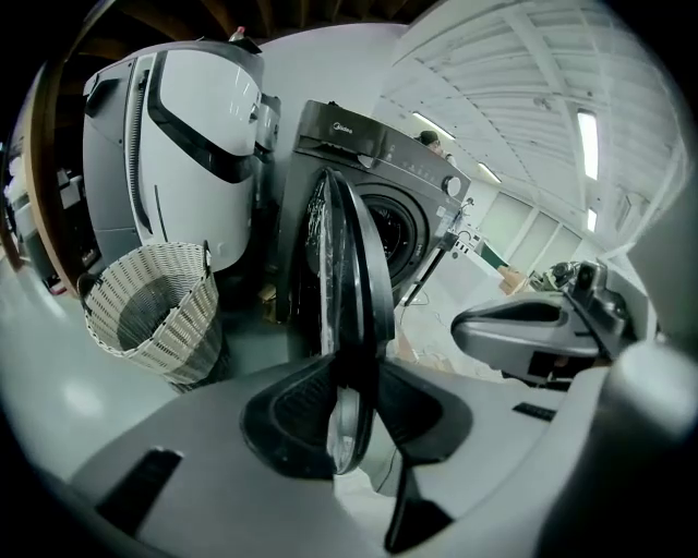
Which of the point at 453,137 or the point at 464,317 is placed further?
the point at 453,137

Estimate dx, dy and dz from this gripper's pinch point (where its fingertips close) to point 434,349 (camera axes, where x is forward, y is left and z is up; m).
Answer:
(1.254, -0.746, -0.603)

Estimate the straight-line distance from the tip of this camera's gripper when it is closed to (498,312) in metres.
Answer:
0.119

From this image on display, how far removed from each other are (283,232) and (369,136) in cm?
35.5

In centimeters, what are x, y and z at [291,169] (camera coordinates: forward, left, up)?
(35.8, 15.6, 27.8)

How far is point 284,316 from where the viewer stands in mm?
723

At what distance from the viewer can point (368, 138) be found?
13.24 inches

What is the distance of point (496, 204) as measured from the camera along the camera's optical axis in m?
4.115

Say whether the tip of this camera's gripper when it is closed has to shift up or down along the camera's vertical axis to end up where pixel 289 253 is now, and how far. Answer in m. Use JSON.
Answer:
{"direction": "up", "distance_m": 0.136}

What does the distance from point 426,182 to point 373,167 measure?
184 millimetres

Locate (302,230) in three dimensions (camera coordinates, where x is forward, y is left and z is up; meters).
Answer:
(0.467, 0.150, 0.144)

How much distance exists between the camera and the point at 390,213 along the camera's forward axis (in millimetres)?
507

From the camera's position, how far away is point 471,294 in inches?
81.28

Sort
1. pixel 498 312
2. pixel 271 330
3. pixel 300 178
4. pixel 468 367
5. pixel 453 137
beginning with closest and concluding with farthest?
1. pixel 498 312
2. pixel 300 178
3. pixel 271 330
4. pixel 468 367
5. pixel 453 137

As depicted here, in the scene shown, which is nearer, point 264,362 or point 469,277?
point 264,362

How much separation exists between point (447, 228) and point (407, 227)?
0.187 metres

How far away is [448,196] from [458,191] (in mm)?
40

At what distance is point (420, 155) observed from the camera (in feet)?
1.263

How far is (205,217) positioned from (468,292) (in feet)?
9.056

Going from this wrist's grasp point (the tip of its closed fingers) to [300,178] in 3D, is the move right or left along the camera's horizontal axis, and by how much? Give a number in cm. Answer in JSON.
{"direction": "left", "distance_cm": 14.4}

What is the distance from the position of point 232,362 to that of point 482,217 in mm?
6922

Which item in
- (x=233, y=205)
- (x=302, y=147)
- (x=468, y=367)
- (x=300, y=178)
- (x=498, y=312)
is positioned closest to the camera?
(x=498, y=312)

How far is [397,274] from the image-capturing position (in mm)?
694

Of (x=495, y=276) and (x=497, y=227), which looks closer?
(x=495, y=276)

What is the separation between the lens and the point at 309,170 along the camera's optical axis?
0.368 metres

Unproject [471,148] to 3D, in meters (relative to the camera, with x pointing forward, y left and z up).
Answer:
(2.845, -2.887, 3.175)

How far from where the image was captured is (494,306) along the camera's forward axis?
11.5 cm
